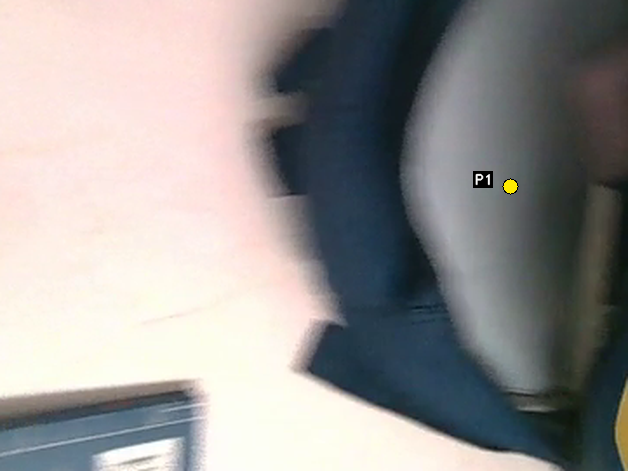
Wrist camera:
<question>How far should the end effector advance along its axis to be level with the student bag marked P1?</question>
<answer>20.2 cm</answer>
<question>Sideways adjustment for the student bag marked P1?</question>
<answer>9.9 cm right</answer>
